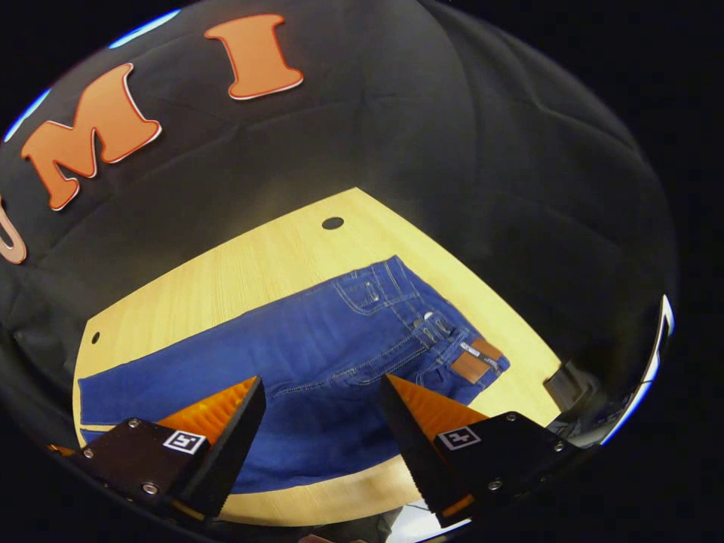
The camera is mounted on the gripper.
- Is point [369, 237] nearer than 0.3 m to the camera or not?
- nope
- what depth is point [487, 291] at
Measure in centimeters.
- roughly 36.2 cm
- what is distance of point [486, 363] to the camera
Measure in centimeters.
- roughly 23.3 cm
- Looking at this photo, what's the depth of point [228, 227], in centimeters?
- roughly 53.8 cm
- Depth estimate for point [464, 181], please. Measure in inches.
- roughly 25.7 in
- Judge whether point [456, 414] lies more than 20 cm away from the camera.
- nope
